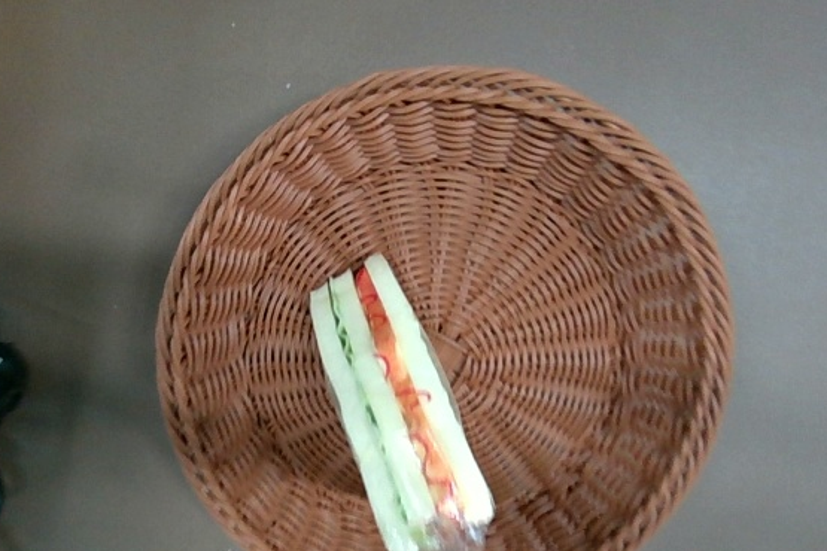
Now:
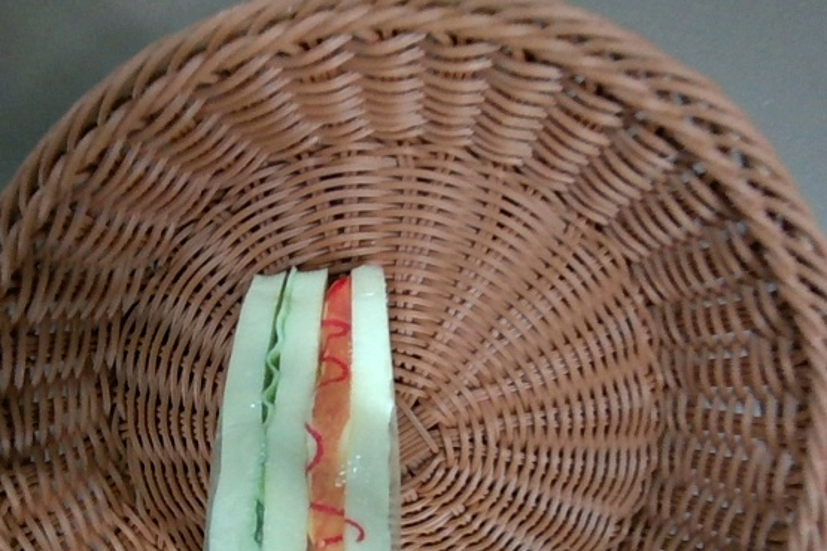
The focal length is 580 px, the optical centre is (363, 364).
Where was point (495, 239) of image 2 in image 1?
[442, 206]
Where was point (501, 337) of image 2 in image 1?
[475, 264]
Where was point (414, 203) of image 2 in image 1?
[385, 208]
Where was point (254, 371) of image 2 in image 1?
[334, 343]
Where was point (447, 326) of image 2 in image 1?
[439, 273]
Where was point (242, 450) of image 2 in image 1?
[346, 384]
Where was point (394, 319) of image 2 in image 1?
[404, 283]
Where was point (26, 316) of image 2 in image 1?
[194, 371]
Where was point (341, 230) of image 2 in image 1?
[349, 244]
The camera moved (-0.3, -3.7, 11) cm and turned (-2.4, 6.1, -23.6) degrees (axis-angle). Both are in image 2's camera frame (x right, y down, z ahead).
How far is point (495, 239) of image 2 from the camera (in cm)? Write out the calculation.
In image 1: (442, 206)
Lens distortion: small
With the camera's turn undone = (442, 206) rotated by (2.4, -6.1, 23.6) degrees = (443, 215)
Parallax in x = 443 - 495 = -52 px
Pixels from centre = 443 - 363 = 80 px
Depth = (focal length * move right - pixels from centre * move ahead) / parallax = (580 * (-0.3) - 80 * 11) / (-52) = (-174 - 880) / (-52) = -1054 / (-52) = 20.3 cm
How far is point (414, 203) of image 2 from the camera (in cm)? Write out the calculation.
In image 1: (385, 208)
Lens distortion: small
With the camera's turn undone = (385, 208) rotated by (2.4, -6.1, 23.6) degrees = (391, 193)
Parallax in x = 391 - 414 = -23 px
Pixels from centre = 391 - 363 = 28 px
Depth = (focal length * move right - pixels from centre * move ahead) / parallax = (580 * (-0.3) - 28 * 11) / (-23) = (-174 - 308) / (-23) = -482 / (-23) = 21.0 cm
